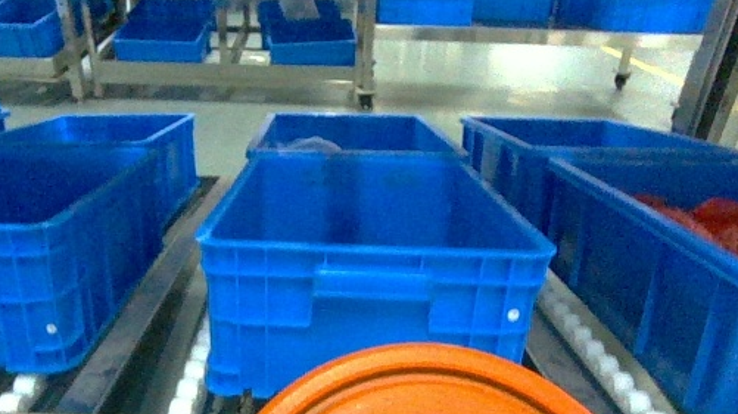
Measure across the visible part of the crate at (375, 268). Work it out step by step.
Physical span ≈ 30.1 cm
Endpoints: (206, 279), (549, 257)
Span in the image = √((549 − 206)² + (279 − 257)²) = 344 px
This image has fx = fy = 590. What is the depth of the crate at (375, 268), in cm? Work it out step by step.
Depth = focal length × physical span ÷ span in the image = 590 × 30.1 ÷ 344 = 51.6 cm
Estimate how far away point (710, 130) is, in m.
1.142
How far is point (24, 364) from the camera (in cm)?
60.9
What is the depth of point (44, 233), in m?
0.551
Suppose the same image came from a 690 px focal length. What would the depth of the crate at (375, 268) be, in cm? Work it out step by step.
Depth = focal length × physical span ÷ span in the image = 690 × 30.1 ÷ 344 = 60.4 cm
